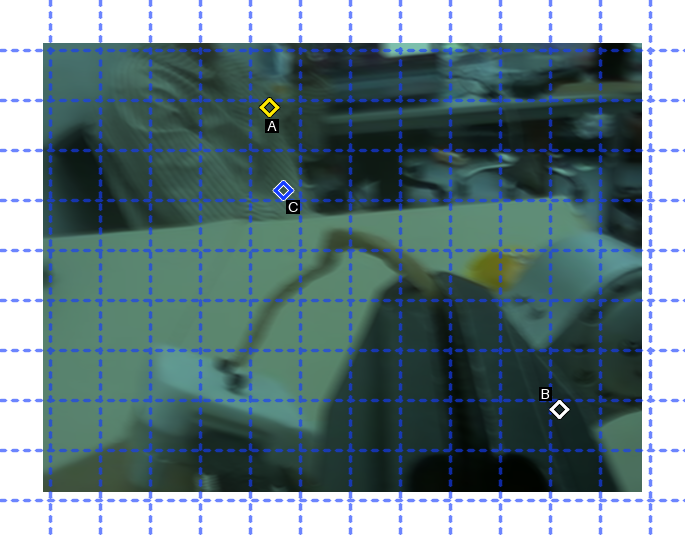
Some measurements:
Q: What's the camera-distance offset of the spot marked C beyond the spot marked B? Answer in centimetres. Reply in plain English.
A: The spot marked C is farther by 97 centimetres.
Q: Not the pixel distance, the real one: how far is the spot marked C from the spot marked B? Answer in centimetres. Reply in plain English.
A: I'd say 99 centimetres.
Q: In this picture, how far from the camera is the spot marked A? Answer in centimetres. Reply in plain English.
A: Approximately 104 centimetres.
